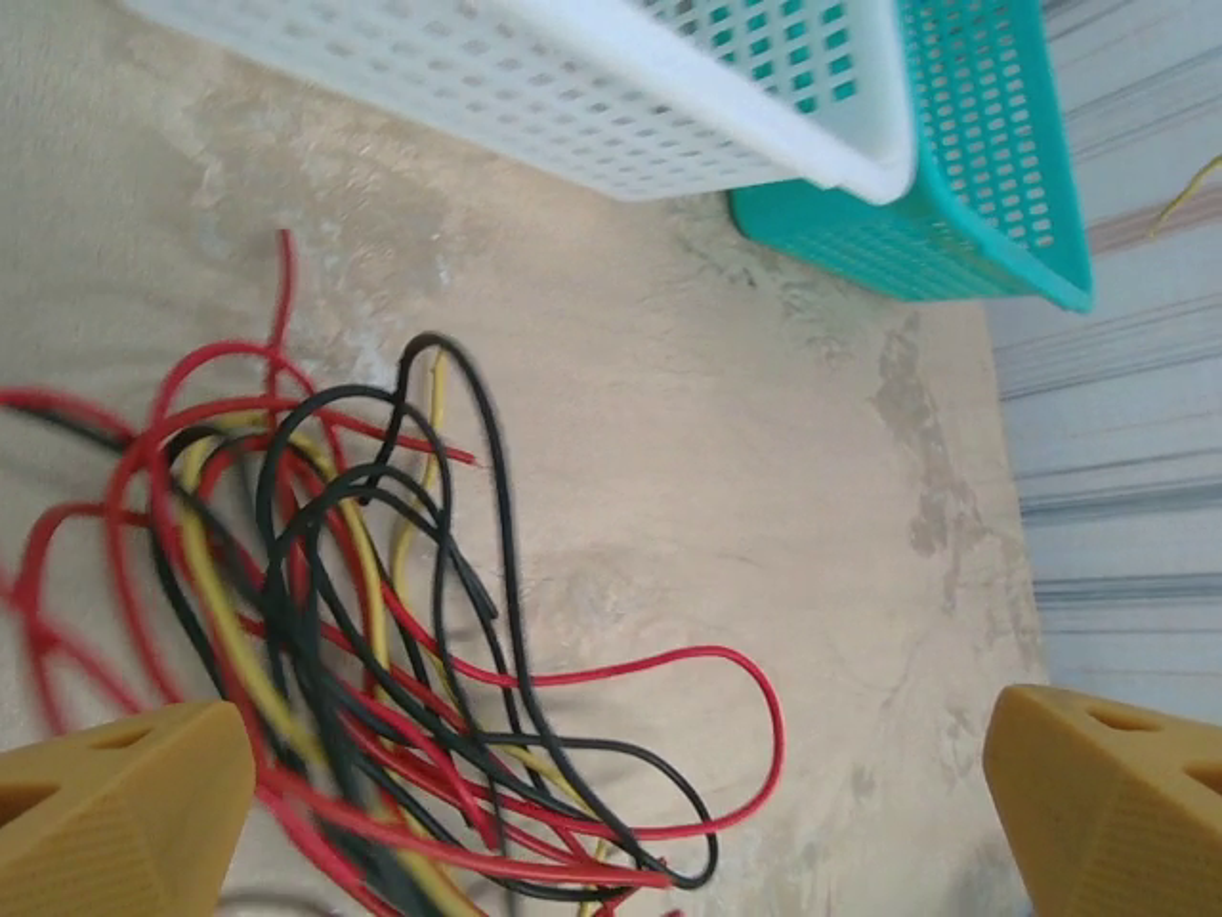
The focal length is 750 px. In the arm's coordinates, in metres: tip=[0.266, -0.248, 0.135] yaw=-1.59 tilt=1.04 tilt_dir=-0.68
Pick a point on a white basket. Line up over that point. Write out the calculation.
White basket: pixel (707, 109)
Going straight down, the gripper lands at: (266, 701)
Gap right in the image ≈ 0.047 m
Gap up in the image ≈ 0.133 m
Image right, in the arm's axes = (cos(yaw), sin(yaw)) = (cos(-1.59), sin(-1.59)) = (-0.019, -1.000)
Image up, in the arm's axes = (-sin(yaw), cos(yaw)) = (1.000, -0.019)
Move = gap right · image right + gap up · image up = 0.047 · (-0.019, -1.000) + 0.133 · (1.000, -0.019) = (0.132, -0.050) m
New position = tip + move = (0.266, -0.248) + (0.132, -0.050) = (0.398, -0.298) m
Distance to move = √(0.132² + (-0.050)²) = 0.141 m
Lined up to begin with (within 0.02 m)? 0.141 ≥ 0.02, so no
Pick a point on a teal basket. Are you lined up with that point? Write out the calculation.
Teal basket: pixel (986, 224)
Going straight down, the gripper lands at: (266, 701)
Gap right in the image ≈ 0.228 m
Gap up in the image ≈ 0.184 m
Image right, in the arm's axes = (cos(yaw), sin(yaw)) = (cos(-1.59), sin(-1.59)) = (-0.019, -1.000)
Image up, in the arm's axes = (-sin(yaw), cos(yaw)) = (1.000, -0.019)
Move = gap right · image right + gap up · image up = 0.228 · (-0.019, -1.000) + 0.184 · (1.000, -0.019) = (0.180, -0.231) m
New position = tip + move = (0.266, -0.248) + (0.180, -0.231) = (0.446, -0.479) m
Distance to move = √(0.180² + (-0.231)²) = 0.293 m
Lined up (within 0.02 m)? 0.293 ≥ 0.02, so no
